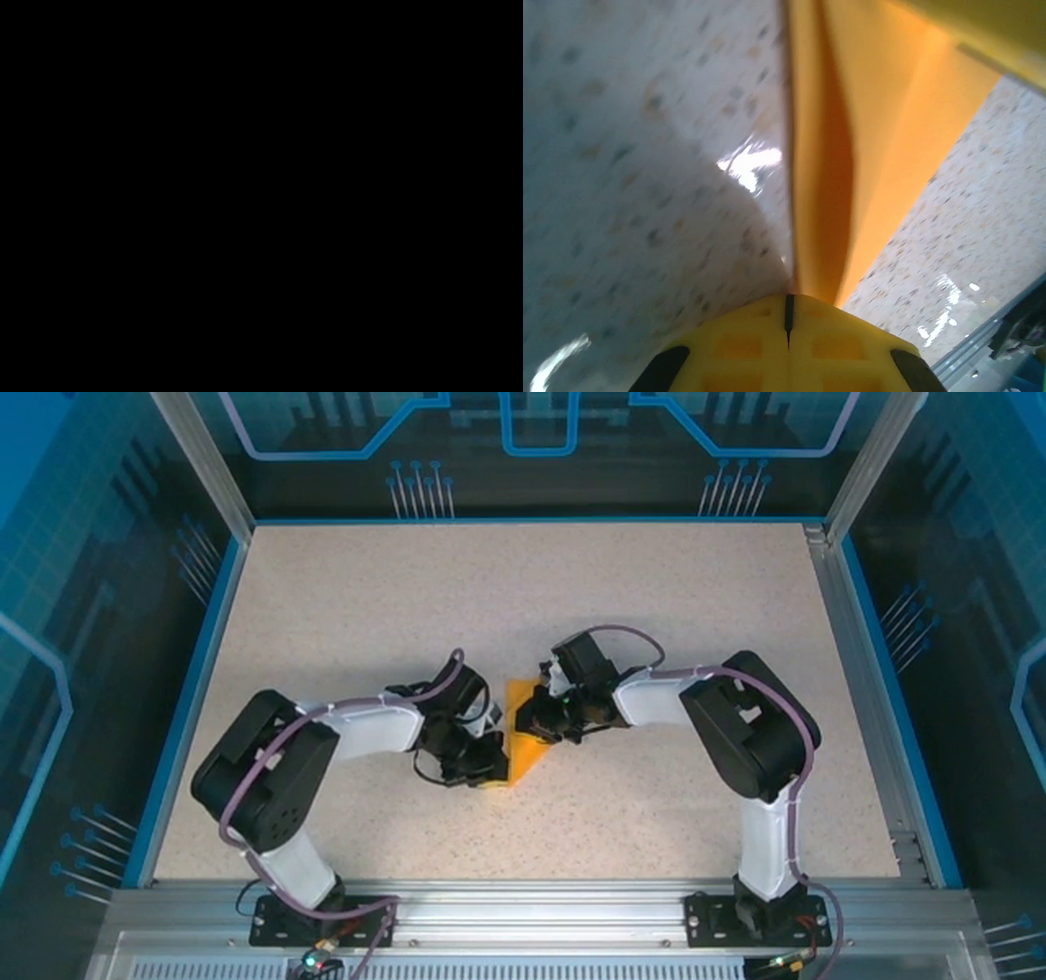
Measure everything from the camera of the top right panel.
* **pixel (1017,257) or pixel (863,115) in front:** pixel (863,115)
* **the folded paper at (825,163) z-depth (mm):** 75
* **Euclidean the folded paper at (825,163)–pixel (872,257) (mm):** 50
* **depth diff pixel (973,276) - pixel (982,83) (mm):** 90
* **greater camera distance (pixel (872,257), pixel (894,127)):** pixel (872,257)
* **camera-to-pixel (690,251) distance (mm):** 67
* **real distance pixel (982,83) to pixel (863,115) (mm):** 51
